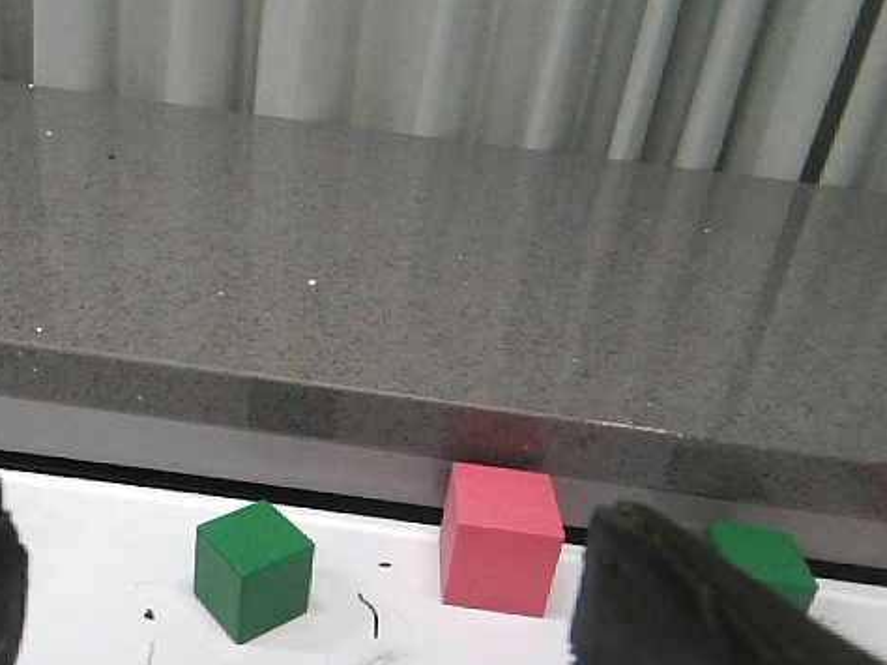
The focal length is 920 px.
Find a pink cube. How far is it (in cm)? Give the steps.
Location: (502, 525)
Edge pixels: (492, 610), (510, 471)
Span in pixels = sqrt((510 - 492)^2 + (610 - 471)^2) = 140 px
Real span ≈ 8.2 cm
Distance from the camera = focal length * real span / span in pixels = 920 * 8.2 / 140 = 53.9 cm
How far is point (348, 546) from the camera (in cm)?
58.0
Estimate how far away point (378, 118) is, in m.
1.137
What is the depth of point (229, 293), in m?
0.671
